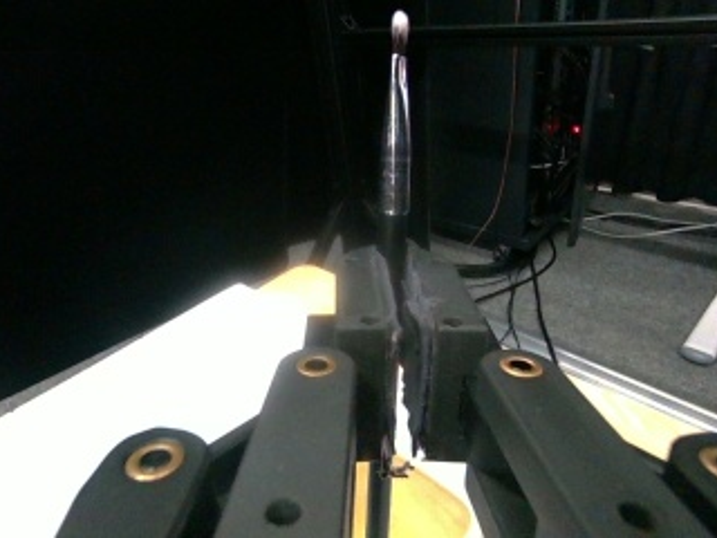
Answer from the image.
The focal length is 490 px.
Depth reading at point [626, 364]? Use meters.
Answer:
1.23 m
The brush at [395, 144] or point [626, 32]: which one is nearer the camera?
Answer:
the brush at [395, 144]
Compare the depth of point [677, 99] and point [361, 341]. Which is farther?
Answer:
point [677, 99]
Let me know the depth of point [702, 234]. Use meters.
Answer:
1.69 m
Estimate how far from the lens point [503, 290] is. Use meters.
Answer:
1.55 m
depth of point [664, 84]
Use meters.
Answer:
1.73 m
